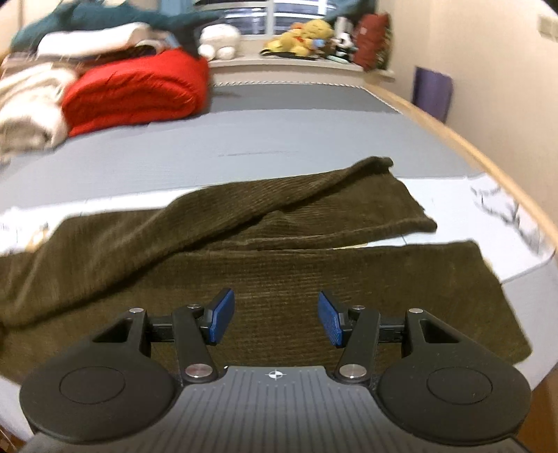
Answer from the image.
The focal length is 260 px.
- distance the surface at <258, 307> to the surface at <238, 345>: 5.6cm
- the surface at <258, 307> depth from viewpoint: 31.9cm
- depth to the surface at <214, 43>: 112.3cm
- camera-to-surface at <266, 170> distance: 58.9cm
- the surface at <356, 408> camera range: 4.4cm
